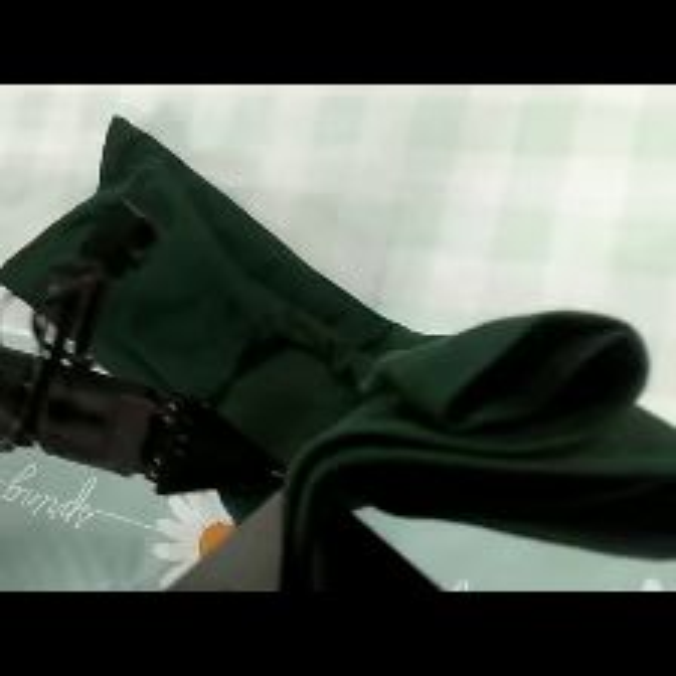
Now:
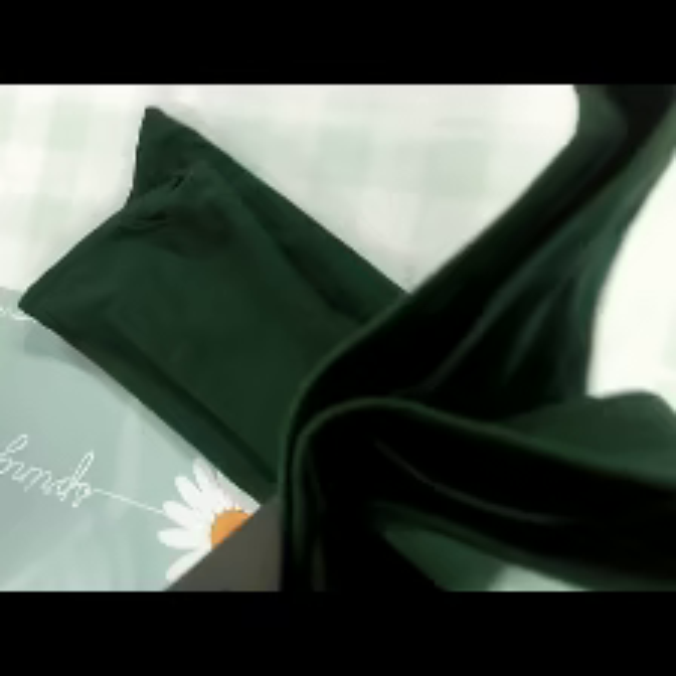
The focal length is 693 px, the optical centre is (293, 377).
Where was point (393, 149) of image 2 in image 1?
[357, 210]
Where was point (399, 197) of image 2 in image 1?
[363, 250]
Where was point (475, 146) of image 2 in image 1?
[425, 207]
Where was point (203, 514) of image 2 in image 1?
[193, 529]
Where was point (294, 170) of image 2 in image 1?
[273, 229]
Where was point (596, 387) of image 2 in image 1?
hidden
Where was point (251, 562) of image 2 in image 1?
on the gripper
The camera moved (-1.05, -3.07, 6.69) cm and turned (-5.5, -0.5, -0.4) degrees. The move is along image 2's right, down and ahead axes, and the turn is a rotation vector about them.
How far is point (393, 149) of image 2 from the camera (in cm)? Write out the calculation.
Same point in image 1: (357, 210)
Lens distortion: small
With the camera's turn undone = (357, 210) rotated by (5.5, 0.5, 0.4) degrees = (366, 138)
Disparity in x = 366 − 393 = -27 px
Pixels from centre = 366 − 293 = 73 px
Depth = (focal length × move right − pixels from centre × move ahead) ÷ disparity = (693 × (-1.05) − 73 × 6.69) ÷ (-27) = (-727.65 − 488.37) ÷ (-27) = -1216.02 ÷ (-27) = 45.0 cm
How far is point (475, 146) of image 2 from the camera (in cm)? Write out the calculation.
Same point in image 1: (425, 207)
Lens distortion: small
With the camera's turn undone = (425, 207) rotated by (5.5, 0.5, 0.4) degrees = (437, 135)
Disparity in x = 437 − 475 = -38 px
Pixels from centre = 437 − 293 = 144 px
Depth = (focal length × move right − pixels from centre × move ahead) ÷ disparity = (693 × (-1.05) − 144 × 6.69) ÷ (-38) = (-727.65 − 963.36) ÷ (-38) = -1691.01 ÷ (-38) = 44.5 cm
